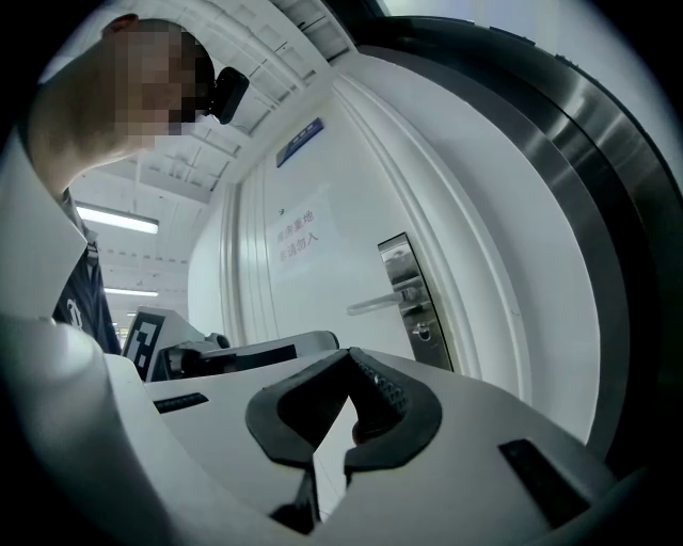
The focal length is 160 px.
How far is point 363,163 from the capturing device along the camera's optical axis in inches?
15.89

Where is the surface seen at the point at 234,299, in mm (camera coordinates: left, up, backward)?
(512, -131, -665)

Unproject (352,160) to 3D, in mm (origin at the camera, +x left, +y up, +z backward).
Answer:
(-27, 331, -426)

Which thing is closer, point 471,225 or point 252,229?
point 471,225

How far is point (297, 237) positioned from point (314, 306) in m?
0.230

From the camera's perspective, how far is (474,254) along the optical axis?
0.704 ft

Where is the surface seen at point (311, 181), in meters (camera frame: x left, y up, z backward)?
(0.112, 0.307, -0.507)

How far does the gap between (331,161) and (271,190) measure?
327mm

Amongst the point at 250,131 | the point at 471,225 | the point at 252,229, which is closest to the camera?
the point at 471,225

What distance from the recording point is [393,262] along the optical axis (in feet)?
1.082

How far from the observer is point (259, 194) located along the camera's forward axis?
69.6 centimetres

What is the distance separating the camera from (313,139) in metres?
0.547

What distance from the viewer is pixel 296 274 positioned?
48.5 cm

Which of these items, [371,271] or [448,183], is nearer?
[448,183]

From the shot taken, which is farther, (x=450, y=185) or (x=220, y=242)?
(x=220, y=242)

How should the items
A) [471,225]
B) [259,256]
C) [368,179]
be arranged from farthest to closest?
[259,256] > [368,179] > [471,225]

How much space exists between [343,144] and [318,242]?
34.7 cm

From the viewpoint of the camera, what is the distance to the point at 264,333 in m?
0.548

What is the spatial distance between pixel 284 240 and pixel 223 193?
2.667ft

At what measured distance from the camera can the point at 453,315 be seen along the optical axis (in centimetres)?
23.9

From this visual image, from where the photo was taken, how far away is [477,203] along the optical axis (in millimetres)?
228

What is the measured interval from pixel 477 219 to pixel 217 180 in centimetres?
198.7

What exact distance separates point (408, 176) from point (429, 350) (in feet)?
1.147
